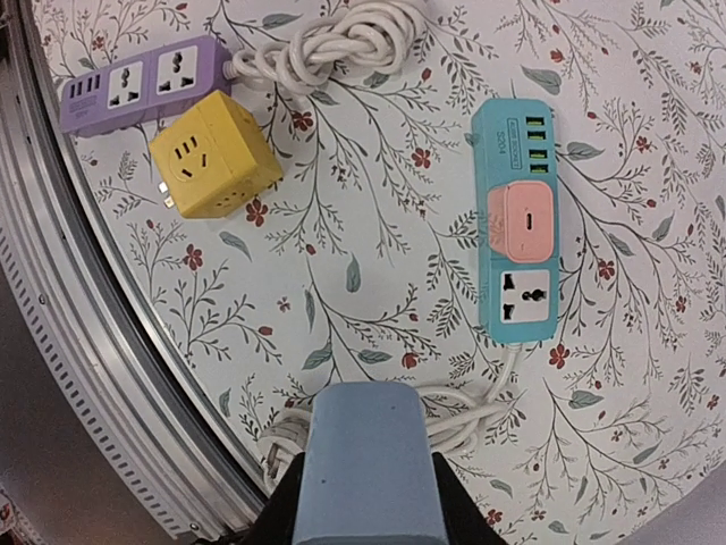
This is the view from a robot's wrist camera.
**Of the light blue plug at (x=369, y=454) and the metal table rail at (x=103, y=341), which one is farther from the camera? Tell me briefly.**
The metal table rail is the farther one.

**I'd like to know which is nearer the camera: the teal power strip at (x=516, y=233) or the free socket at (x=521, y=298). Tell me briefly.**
It's the teal power strip.

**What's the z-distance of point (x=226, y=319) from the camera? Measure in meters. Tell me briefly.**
The depth is 0.283 metres.

